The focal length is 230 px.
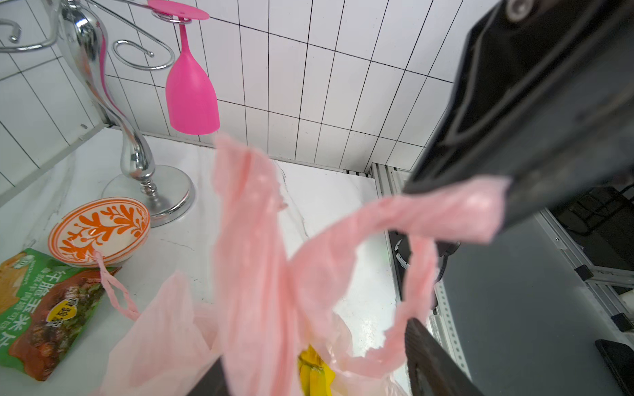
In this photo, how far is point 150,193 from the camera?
45.3cm

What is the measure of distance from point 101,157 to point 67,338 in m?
0.37

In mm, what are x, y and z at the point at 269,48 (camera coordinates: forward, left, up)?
(500, 100, 303)

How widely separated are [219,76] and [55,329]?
1.634ft

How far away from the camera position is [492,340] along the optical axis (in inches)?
15.80

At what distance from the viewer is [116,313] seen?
33.1 centimetres

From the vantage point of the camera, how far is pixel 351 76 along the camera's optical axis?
0.52m

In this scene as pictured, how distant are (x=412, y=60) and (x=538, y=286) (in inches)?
22.06

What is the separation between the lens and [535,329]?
0.43m

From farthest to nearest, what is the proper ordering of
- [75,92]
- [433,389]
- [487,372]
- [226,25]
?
[75,92], [226,25], [487,372], [433,389]

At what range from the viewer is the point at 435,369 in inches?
2.60

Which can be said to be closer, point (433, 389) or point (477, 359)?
point (433, 389)

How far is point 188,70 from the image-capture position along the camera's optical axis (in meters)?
0.38

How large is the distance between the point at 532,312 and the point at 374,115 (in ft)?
1.75

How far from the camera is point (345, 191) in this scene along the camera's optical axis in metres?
0.59

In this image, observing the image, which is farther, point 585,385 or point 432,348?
point 585,385

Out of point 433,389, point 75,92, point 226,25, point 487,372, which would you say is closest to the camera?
point 433,389

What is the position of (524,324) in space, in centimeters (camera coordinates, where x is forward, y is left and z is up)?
(43.3, -41.3, -23.6)

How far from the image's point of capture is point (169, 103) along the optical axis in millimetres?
398

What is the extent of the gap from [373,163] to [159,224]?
0.54 m

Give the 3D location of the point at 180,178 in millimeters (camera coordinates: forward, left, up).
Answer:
(496, 287, 39)

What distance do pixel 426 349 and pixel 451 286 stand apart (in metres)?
0.47

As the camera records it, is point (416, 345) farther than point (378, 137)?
No
